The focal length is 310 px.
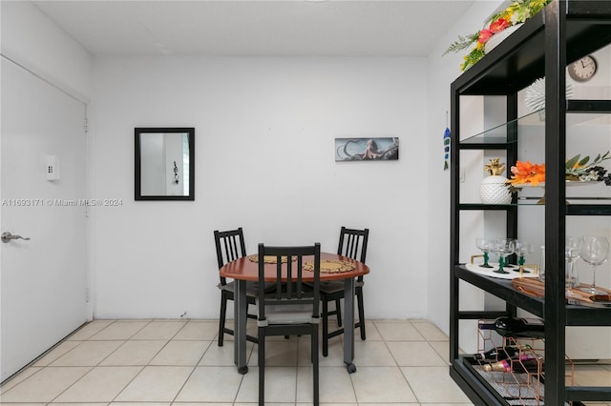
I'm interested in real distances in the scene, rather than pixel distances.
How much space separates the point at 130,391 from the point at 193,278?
53.0 inches

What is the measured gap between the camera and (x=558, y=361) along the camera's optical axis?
1146 millimetres

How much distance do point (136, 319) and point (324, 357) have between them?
6.99 feet

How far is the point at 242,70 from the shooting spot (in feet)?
10.9

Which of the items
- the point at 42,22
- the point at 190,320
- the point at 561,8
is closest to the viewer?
the point at 561,8

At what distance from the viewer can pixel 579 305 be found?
3.92 feet

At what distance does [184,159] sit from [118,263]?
1339 mm

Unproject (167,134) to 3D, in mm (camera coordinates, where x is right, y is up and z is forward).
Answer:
(-1486, 735, 3301)

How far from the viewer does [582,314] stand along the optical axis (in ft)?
3.83

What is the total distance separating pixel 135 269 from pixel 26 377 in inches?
49.0

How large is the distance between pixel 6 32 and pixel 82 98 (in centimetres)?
99

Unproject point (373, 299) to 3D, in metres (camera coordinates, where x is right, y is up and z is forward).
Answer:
(0.75, -1.06, 3.37)

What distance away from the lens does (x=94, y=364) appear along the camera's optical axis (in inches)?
95.0

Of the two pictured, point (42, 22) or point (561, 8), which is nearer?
point (561, 8)

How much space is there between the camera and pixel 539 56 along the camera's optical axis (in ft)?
5.11

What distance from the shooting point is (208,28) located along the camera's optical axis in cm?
279

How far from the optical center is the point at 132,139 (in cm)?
332

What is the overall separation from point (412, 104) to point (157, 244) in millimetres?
3184

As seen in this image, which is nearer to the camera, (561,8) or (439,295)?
(561,8)

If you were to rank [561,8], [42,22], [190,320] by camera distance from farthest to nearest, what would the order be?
[190,320] → [42,22] → [561,8]

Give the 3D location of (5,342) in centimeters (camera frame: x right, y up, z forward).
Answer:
(-216, -100, 220)

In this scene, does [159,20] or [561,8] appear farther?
[159,20]

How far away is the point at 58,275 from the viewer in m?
2.80
